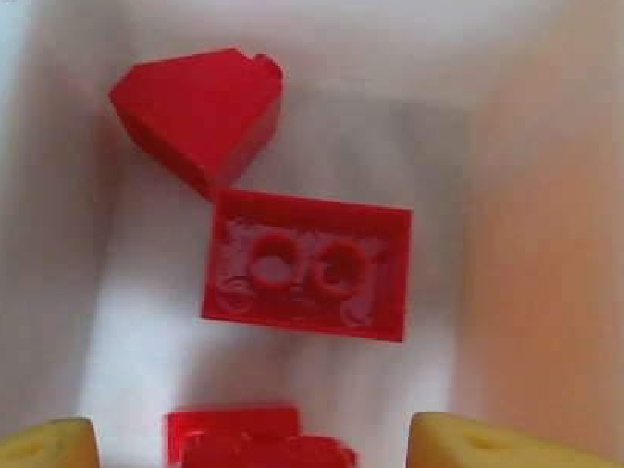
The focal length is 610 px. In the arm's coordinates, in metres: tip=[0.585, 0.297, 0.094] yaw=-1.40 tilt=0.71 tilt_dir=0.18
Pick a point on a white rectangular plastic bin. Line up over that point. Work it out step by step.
White rectangular plastic bin: pixel (518, 232)
Going straight down, the gripper lands at: (254, 420)
Gap right in the image ≈ 0.062 m
Gap up in the image ≈ 0.041 m
Image right, in the arm's axes = (cos(yaw), sin(yaw)) = (cos(-1.40), sin(-1.40)) = (0.170, -0.985)
Image up, in the arm's axes = (-sin(yaw), cos(yaw)) = (0.985, 0.170)
Move = gap right × image right + gap up × image up = 0.062 × (0.170, -0.985) + 0.041 × (0.985, 0.170) = (0.051, -0.054) m
Target = tip + move = (0.585, 0.297) + (0.051, -0.054) = (0.636, 0.243) m
Distance to move = √(0.051² + (-0.054)²) = 0.074 m
Already lined up (within 0.02 m)? 0.074 ≥ 0.02, so no
